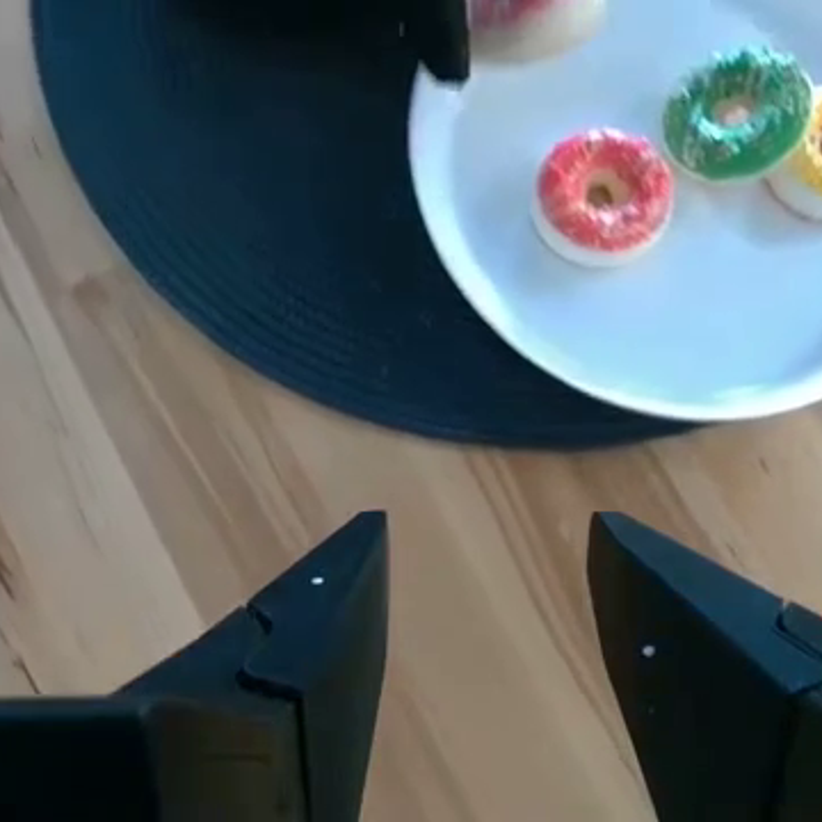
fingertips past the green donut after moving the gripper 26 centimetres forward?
yes
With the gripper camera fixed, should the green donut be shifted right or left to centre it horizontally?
left
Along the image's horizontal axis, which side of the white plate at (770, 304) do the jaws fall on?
left
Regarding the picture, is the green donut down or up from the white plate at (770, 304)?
up
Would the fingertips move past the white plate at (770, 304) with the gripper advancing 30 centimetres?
yes
